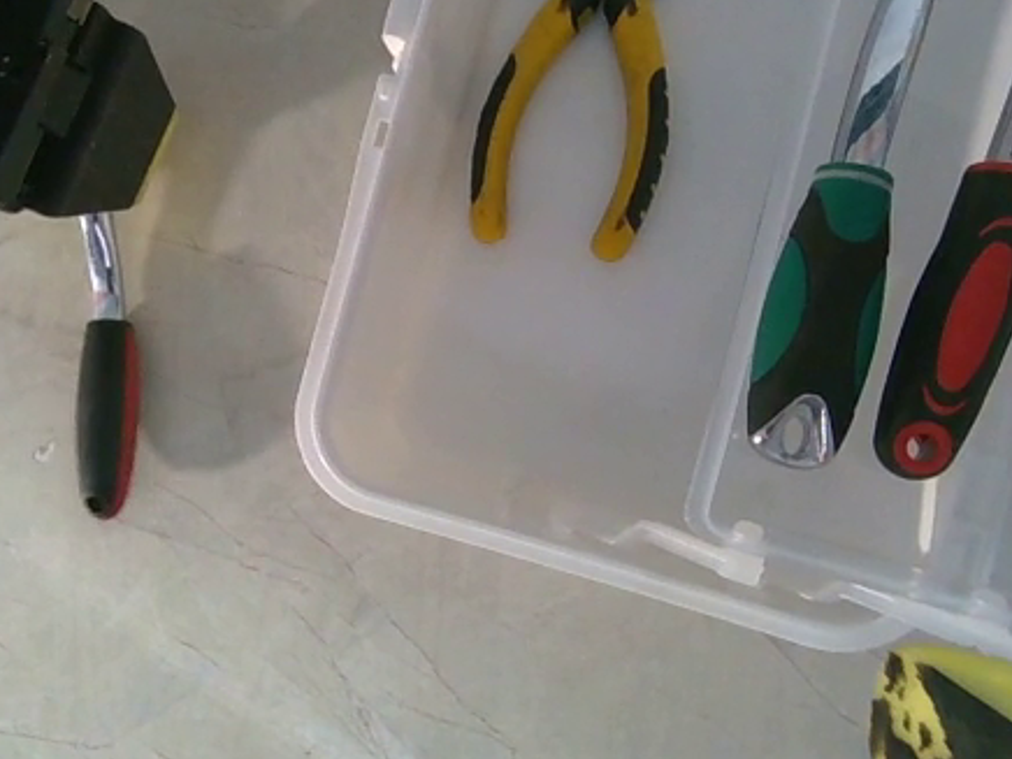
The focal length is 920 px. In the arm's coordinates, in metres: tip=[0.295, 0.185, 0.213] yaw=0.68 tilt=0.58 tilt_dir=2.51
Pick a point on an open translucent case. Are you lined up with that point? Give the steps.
Open translucent case: pixel (460, 523)
Where the gripper would land: (507, 553)
Offset right in the picture ~ -0.011 m
Offset up in the picture ~ 0.007 m
Picture right, in the arm's axes = (cos(yaw), sin(yaw)) = (cos(0.68), sin(0.68)) = (0.778, 0.629)
Picture up, in the arm's axes = (-sin(yaw), cos(yaw)) = (-0.629, 0.778)
Move = offset right * picture right + offset up * picture up = -0.011 * (0.778, 0.629) + 0.007 * (-0.629, 0.778) = (-0.013, -0.001) m
New position = tip + move = (0.295, 0.185) + (-0.013, -0.001) = (0.282, 0.184) m
Length of the move = sqrt((-0.013)**2 + (-0.001)**2) = 0.013 m
Lined up (within 0.02 m)? 0.013 < 0.02, so yes
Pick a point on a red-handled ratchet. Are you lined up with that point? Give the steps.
Red-handled ratchet: pixel (969, 316)
Where the gripper would land: (507, 553)
Offset right in the picture ~ 0.096 m
Offset up in the picture ~ 0.050 m
Picture right, in the arm's axes = (cos(yaw), sin(yaw)) = (cos(0.68), sin(0.68)) = (0.778, 0.629)
Picture up, in the arm's axes = (-sin(yaw), cos(yaw)) = (-0.629, 0.778)
Move = offset right * picture right + offset up * picture up = 0.096 * (0.778, 0.629) + 0.050 * (-0.629, 0.778) = (0.043, 0.099) m
New position = tip + move = (0.295, 0.185) + (0.043, 0.099) = (0.338, 0.284) m
Length of the move = sqrt(0.043**2 + 0.099**2) = 0.108 m
Lined up (within 0.02 m)? 0.108 >= 0.02, so no
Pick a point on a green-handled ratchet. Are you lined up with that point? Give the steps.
Green-handled ratchet: pixel (843, 258)
Where the gripper would land: (507, 553)
Offset right in the picture ~ 0.073 m
Offset up in the picture ~ 0.063 m
Picture right, in the arm's axes = (cos(yaw), sin(yaw)) = (cos(0.68), sin(0.68)) = (0.778, 0.629)
Picture up, in the arm's axes = (-sin(yaw), cos(yaw)) = (-0.629, 0.778)
Move = offset right * picture right + offset up * picture up = 0.073 * (0.778, 0.629) + 0.063 * (-0.629, 0.778) = (0.017, 0.095) m
New position = tip + move = (0.295, 0.185) + (0.017, 0.095) = (0.312, 0.280) m
Length of the move = sqrt(0.017**2 + 0.095**2) = 0.097 m
Lined up (within 0.02 m)? 0.097 >= 0.02, so no
